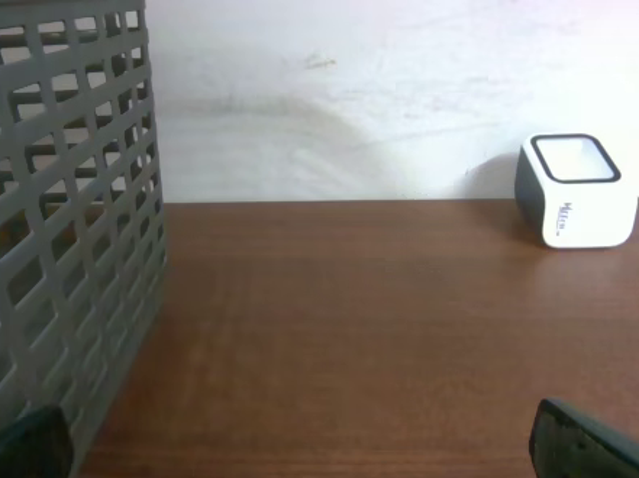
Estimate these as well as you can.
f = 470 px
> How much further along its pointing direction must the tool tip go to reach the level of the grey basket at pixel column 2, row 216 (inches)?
3.8
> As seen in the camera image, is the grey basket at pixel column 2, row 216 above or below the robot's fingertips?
above
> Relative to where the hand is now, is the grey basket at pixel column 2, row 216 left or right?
left
